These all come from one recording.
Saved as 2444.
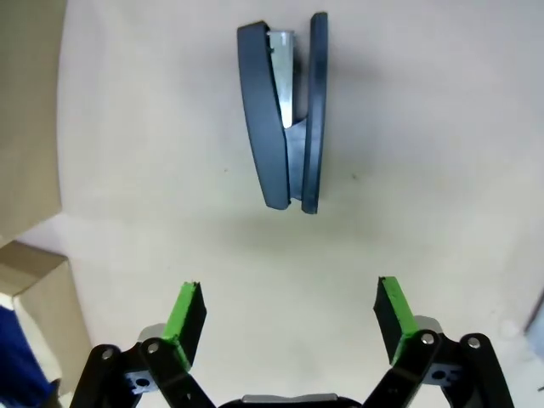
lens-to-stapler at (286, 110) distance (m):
0.17
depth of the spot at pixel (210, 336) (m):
0.26
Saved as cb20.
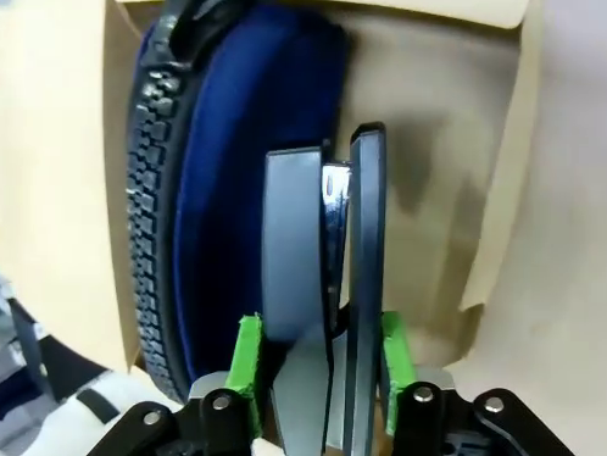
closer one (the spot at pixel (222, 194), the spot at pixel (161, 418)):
spot at pixel (161, 418)
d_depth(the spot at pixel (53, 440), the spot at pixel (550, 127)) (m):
0.17
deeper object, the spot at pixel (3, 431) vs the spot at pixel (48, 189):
spot at pixel (3, 431)
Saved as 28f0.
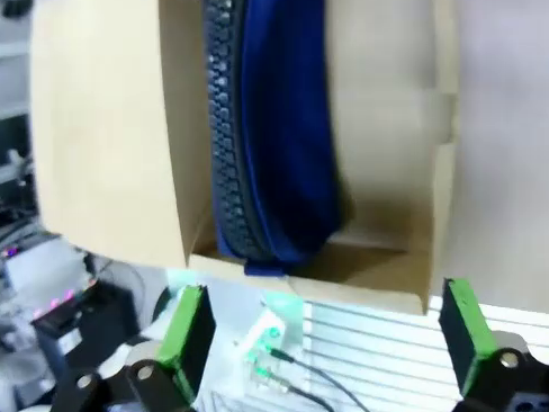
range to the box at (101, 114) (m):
0.31
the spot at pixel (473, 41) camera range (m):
0.24
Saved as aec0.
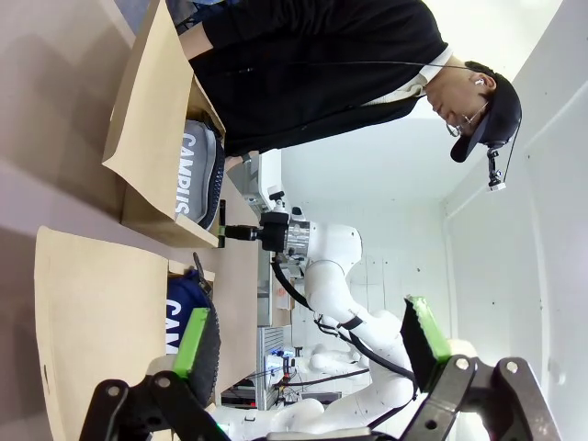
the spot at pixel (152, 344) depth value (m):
0.33
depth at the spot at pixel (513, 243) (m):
2.37
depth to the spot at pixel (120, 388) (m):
0.09
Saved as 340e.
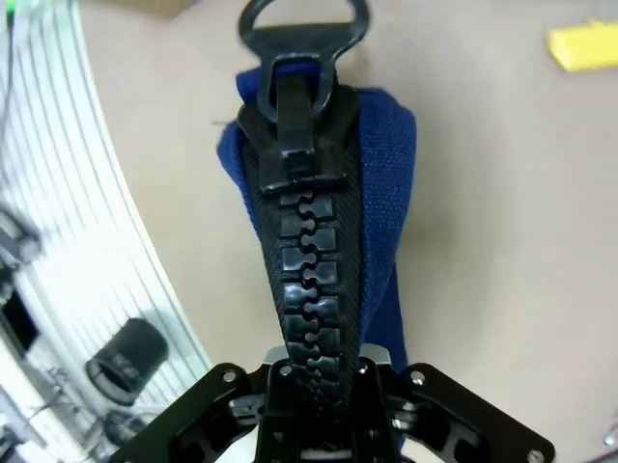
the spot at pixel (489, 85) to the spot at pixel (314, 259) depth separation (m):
0.06
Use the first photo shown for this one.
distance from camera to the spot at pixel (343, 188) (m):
0.21
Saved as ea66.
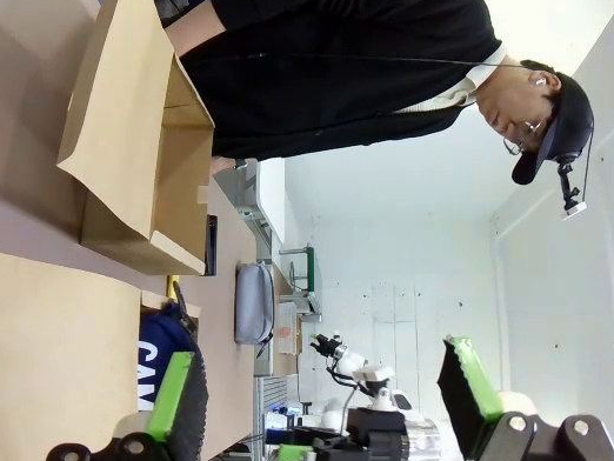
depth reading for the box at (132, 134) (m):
0.35
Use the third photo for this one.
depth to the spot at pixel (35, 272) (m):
1.85
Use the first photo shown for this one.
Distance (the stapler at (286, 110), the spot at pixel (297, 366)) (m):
0.23
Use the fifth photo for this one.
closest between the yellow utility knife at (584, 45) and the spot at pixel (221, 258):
yellow utility knife at (584, 45)
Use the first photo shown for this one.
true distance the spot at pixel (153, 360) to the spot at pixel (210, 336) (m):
0.18
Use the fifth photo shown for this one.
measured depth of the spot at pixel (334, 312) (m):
0.09
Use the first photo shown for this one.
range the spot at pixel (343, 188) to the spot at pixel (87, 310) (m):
0.28
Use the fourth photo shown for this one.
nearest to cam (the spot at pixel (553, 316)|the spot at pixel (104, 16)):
spot at pixel (104, 16)
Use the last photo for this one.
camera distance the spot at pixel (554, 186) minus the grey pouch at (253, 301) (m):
1.69
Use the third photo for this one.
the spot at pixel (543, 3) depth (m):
0.21
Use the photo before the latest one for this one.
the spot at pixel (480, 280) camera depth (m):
0.19
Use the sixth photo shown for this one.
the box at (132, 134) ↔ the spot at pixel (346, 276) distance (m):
3.88
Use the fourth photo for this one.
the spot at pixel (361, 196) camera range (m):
4.15
